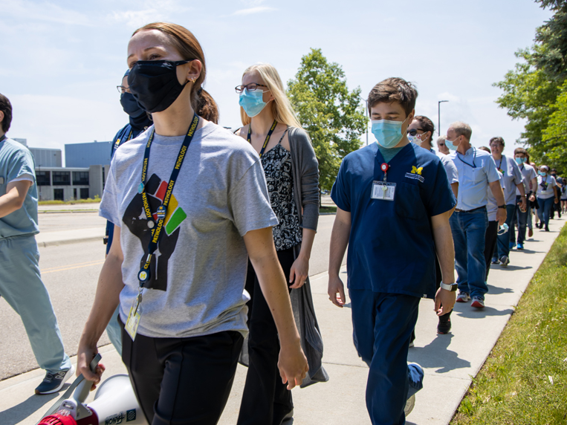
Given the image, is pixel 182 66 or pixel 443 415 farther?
pixel 443 415

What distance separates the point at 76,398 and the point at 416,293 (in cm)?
183

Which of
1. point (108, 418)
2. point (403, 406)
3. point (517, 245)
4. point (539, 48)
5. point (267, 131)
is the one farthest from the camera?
point (539, 48)

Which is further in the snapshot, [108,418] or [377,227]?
[377,227]

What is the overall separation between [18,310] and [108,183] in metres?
2.28

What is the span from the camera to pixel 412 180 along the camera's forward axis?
10.1 ft

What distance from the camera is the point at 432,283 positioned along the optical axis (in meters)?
3.08

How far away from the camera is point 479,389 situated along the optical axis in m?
3.97

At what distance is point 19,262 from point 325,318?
3365mm

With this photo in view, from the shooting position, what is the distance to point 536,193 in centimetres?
1518

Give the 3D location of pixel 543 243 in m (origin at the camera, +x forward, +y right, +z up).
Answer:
(13.89, 6.31, -0.75)

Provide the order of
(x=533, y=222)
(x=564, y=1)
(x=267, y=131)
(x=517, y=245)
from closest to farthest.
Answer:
(x=267, y=131) → (x=564, y=1) → (x=517, y=245) → (x=533, y=222)

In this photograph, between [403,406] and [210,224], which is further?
[403,406]

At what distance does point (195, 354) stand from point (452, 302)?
1.90 m

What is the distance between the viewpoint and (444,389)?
401 centimetres

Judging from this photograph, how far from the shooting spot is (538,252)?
11990mm

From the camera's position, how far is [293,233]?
10.7ft

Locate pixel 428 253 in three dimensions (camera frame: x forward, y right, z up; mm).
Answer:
(3070, 787, -224)

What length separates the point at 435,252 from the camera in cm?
323

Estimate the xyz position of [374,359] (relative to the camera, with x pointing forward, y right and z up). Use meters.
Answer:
(2.96, 0.48, -0.77)

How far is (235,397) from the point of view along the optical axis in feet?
13.1

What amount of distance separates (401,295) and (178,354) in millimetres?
1537

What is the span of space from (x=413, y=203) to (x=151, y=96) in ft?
5.42
